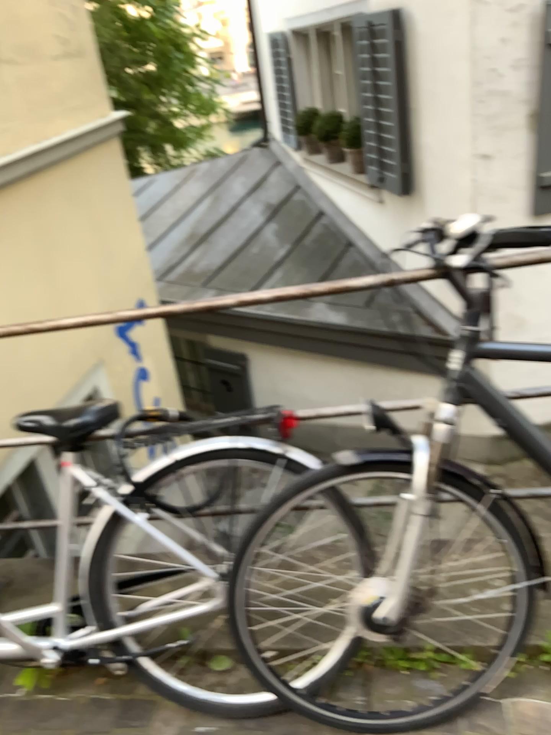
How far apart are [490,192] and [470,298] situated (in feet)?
9.75

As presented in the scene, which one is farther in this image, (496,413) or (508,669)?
(508,669)

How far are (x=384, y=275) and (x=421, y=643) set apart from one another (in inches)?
39.0

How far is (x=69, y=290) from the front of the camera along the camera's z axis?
10.7 ft

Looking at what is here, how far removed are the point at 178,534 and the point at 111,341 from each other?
228 centimetres

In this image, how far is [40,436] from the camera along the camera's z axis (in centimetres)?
147

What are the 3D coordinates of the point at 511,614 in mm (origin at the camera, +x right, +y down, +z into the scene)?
(528, 562, 1398)

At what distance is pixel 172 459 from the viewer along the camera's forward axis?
148 cm

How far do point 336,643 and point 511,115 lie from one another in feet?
10.7

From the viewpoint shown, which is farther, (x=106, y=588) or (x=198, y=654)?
(x=198, y=654)

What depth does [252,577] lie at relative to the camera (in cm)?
178

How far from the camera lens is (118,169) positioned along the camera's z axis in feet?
12.5

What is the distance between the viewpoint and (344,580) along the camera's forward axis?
1.57 meters

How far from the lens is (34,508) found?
117 inches

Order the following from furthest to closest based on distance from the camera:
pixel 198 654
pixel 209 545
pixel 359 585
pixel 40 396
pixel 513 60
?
1. pixel 513 60
2. pixel 40 396
3. pixel 198 654
4. pixel 209 545
5. pixel 359 585

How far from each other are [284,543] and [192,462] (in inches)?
26.1

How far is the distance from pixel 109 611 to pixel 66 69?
2.85 metres

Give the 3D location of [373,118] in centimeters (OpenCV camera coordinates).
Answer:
(71, -182, 456)

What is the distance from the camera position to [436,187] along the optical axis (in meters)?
4.22

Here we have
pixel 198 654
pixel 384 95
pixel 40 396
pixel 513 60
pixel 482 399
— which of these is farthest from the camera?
pixel 384 95

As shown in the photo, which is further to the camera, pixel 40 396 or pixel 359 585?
pixel 40 396

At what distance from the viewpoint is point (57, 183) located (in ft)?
10.4

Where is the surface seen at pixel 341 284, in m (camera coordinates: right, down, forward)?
(0.14, -0.17, 1.32)
